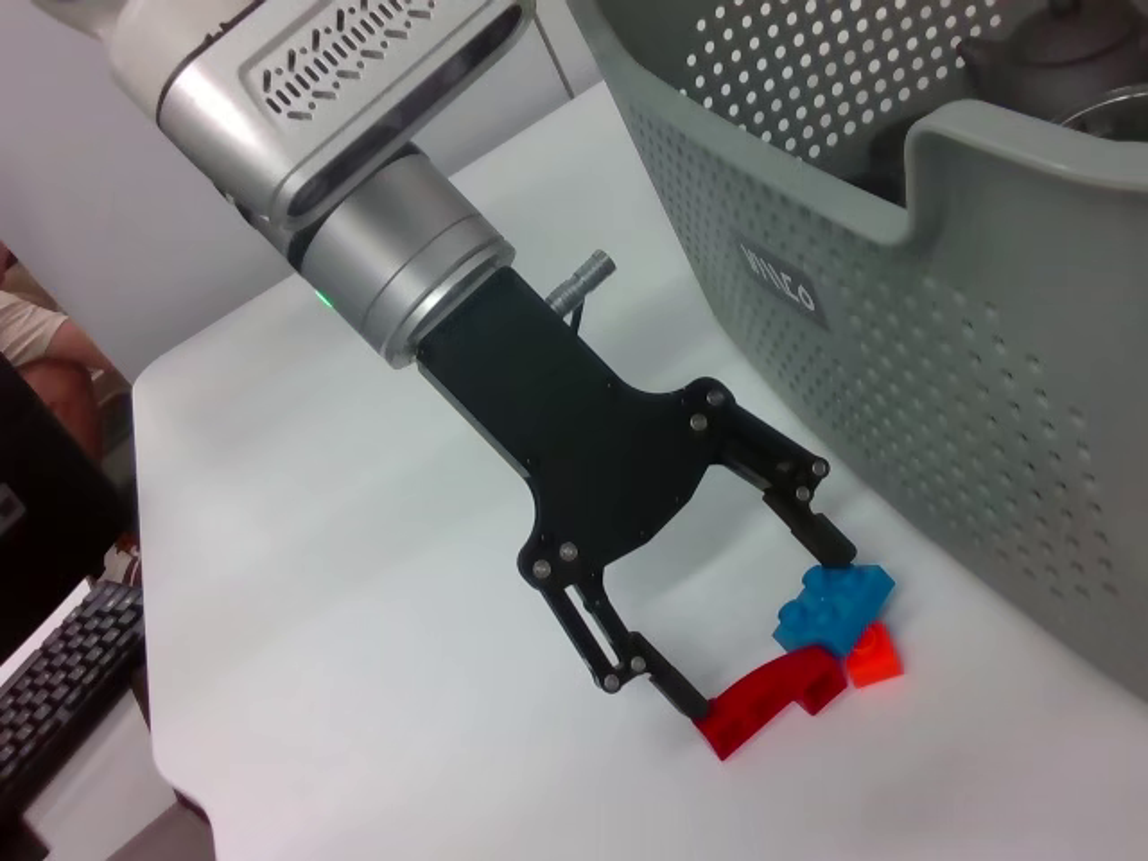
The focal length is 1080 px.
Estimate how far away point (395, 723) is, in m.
0.419
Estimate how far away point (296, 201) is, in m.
0.275
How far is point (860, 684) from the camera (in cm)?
34.2
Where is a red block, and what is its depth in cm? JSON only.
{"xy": [808, 677], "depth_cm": 34.0}
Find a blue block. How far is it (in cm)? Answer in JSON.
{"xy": [838, 601], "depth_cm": 35.0}
